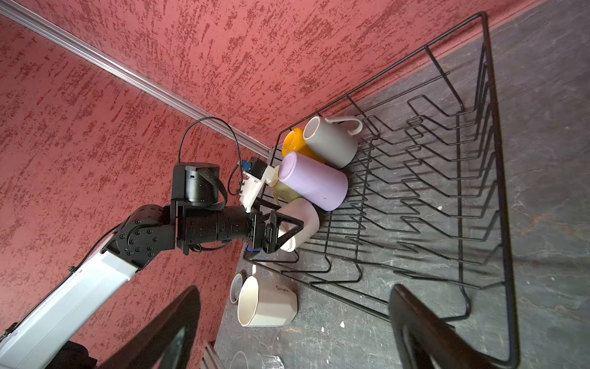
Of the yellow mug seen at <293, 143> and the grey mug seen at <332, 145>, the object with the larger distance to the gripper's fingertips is the yellow mug.
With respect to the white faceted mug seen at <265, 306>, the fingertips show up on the right side of the frame.
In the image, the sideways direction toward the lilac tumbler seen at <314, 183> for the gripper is right.
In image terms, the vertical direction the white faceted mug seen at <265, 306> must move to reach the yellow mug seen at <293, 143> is up.
